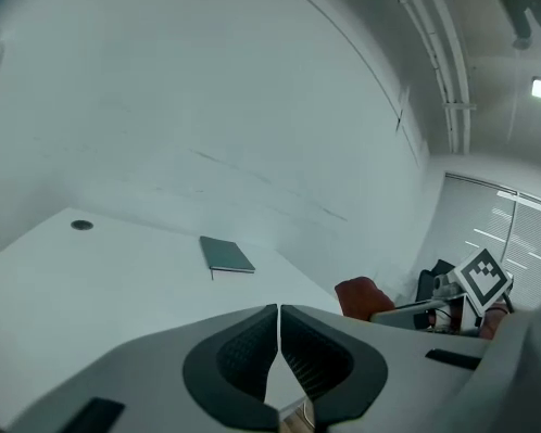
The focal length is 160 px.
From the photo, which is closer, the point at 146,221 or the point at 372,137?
the point at 146,221

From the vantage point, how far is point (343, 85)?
0.839 meters

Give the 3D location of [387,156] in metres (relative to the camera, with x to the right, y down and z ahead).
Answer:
(1.049, -0.564, 1.261)

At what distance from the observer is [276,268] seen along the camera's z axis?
0.635 metres

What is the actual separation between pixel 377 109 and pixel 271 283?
149.0 centimetres

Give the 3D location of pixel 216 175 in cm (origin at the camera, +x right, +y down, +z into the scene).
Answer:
(-21.6, -16.8, 64.3)

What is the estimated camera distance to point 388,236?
1.677m

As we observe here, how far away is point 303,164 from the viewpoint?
0.838 metres

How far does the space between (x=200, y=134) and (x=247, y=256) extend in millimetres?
512

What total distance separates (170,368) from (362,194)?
1.386 metres

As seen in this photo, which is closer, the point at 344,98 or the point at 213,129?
the point at 213,129

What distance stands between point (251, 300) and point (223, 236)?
1.274 feet

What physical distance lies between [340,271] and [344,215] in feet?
1.698

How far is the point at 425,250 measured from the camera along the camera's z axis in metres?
1.950

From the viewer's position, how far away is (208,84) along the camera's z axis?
1.737 ft

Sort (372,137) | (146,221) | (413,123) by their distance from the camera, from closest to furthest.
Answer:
(146,221) → (372,137) → (413,123)

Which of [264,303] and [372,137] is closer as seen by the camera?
[264,303]

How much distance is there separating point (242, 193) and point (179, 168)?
0.275 m

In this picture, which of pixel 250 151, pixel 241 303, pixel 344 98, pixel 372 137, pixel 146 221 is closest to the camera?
pixel 241 303

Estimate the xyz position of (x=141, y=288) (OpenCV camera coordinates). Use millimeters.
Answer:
(-262, 139, 266)

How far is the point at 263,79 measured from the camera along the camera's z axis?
0.622 meters

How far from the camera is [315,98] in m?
0.772

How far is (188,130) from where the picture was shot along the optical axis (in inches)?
21.62
